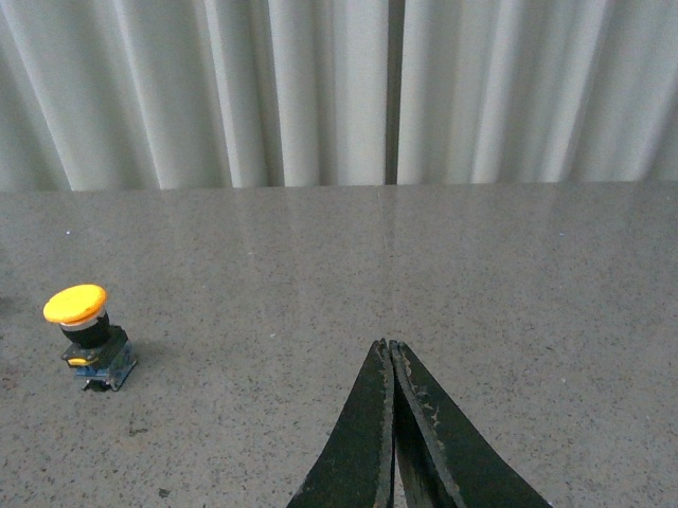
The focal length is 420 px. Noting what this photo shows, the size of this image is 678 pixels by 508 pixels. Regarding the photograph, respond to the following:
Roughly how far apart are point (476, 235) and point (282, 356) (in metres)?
0.299

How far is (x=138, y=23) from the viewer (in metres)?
0.547

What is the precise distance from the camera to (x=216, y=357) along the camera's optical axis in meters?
0.348

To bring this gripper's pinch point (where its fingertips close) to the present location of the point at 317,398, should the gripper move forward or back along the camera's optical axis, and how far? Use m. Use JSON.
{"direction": "forward", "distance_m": 0.211}

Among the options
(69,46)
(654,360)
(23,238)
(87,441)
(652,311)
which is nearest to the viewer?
(87,441)

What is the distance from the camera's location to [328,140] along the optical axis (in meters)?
0.669

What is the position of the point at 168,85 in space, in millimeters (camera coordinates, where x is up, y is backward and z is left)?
(250, -602, 245)

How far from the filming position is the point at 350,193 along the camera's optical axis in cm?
63.7

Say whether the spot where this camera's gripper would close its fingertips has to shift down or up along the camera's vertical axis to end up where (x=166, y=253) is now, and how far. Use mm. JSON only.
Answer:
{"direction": "up", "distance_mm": 29}

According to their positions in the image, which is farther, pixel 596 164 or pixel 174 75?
pixel 596 164

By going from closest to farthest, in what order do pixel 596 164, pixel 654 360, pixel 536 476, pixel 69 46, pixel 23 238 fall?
1. pixel 536 476
2. pixel 654 360
3. pixel 23 238
4. pixel 69 46
5. pixel 596 164

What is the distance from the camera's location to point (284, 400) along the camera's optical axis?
31.0cm

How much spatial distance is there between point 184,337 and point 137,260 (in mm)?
161

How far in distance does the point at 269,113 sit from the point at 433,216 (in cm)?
29.5

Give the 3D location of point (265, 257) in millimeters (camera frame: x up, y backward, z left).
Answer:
(1, -481, 84)

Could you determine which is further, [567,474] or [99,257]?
[99,257]

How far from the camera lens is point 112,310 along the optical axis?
1.321 ft

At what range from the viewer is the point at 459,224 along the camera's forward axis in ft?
1.791

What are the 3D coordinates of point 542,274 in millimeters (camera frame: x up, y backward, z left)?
(-17, -446, -216)

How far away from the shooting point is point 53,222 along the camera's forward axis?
56.7cm

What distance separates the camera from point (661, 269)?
0.454 m

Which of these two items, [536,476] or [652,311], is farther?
[652,311]

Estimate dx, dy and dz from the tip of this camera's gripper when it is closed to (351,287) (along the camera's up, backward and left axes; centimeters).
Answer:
(-0.7, -33.0, -0.4)

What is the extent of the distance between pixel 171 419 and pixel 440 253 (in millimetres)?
325

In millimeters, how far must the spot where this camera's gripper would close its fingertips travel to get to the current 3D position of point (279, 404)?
229

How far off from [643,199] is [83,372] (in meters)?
0.724

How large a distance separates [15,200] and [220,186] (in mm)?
304
